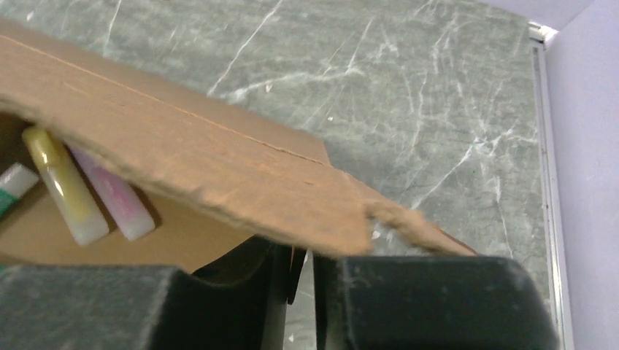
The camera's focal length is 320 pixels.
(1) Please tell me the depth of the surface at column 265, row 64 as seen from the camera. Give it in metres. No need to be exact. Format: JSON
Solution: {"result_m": 0.36}
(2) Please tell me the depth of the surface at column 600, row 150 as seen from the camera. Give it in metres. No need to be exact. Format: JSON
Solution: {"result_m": 0.38}
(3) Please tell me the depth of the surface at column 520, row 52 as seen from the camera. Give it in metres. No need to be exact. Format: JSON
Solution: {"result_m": 0.45}
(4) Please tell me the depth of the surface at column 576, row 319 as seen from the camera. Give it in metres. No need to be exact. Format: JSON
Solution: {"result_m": 0.34}
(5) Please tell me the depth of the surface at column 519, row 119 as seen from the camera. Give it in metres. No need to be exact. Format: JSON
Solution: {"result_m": 0.40}
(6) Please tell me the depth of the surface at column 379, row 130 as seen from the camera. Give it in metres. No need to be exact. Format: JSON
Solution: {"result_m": 0.36}
